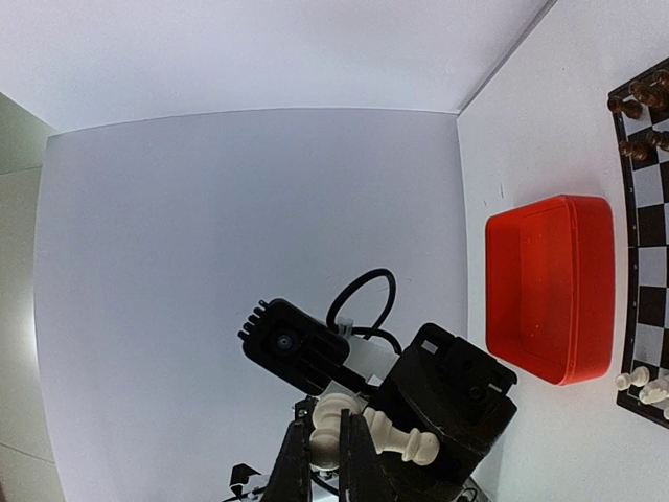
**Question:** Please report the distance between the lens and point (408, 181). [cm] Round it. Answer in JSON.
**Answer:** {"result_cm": 69}

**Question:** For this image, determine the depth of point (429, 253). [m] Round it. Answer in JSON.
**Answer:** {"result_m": 0.68}

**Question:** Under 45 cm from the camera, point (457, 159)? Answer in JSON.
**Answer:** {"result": false}

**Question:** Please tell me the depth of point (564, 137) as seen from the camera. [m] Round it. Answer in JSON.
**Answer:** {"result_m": 0.34}

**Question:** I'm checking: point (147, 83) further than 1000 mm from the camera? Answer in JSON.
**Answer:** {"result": false}

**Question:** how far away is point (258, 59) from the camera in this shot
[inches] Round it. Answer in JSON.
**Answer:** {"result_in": 20}

